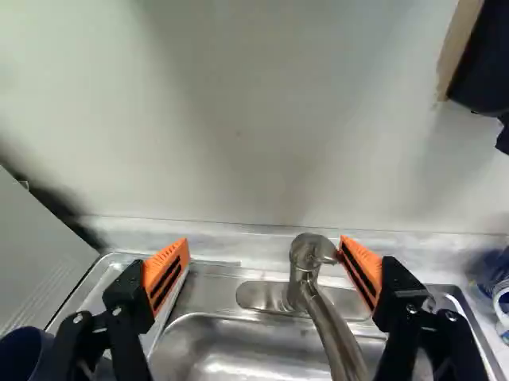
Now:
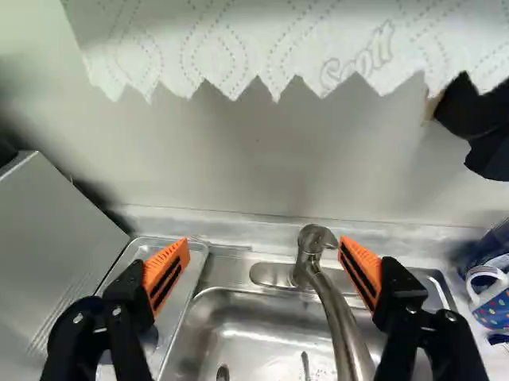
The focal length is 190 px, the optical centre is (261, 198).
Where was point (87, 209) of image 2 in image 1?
[45, 220]
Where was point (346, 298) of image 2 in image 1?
[349, 323]
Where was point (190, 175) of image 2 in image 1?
[165, 179]
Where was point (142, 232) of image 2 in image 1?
[114, 247]
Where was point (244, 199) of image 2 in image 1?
[229, 207]
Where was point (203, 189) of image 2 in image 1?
[181, 195]
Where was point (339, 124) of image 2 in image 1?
[334, 109]
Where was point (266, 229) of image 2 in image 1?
[255, 242]
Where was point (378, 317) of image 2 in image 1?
on the gripper
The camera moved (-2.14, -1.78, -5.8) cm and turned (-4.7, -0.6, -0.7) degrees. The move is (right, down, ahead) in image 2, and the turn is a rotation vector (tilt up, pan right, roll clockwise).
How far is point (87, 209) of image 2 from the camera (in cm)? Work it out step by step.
Match in image 1: (45, 220)
Lens distortion: too large to triangulate
Estimated depth ≈ 41.2 cm
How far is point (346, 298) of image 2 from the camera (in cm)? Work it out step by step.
Match in image 1: (349, 323)
Lens distortion: small
With the camera's turn undone = (349, 323) rotated by (4.7, 0.6, 0.7) degrees = (346, 303)
Shift in y = 303 - 298 = 5 px, too small to triangulate
Estimated depth ≈ 41.1 cm
